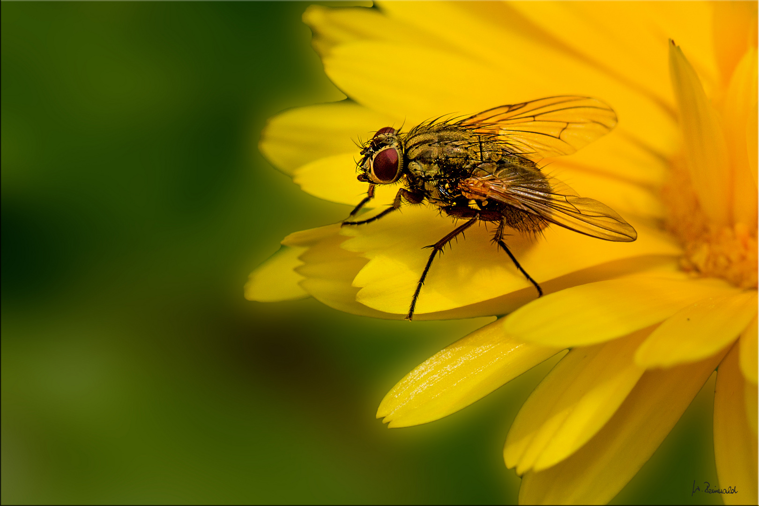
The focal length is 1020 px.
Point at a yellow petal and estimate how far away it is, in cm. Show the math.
Pixel: (473, 258)
Opposite edges: (346, 247), (679, 249)
Apparent size = sqrt((679 - 346)^2 + (249 - 247)^2) = 333 px
Physical size ≈ 1.1 cm
Depth = focal length * physical size / apparent size = 1020 * 1.1 / 333 = 3.4 cm
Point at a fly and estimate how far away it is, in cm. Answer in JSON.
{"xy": [495, 171], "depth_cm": 3.6}
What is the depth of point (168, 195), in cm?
4.2
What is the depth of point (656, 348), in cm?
2.9
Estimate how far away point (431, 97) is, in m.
0.038
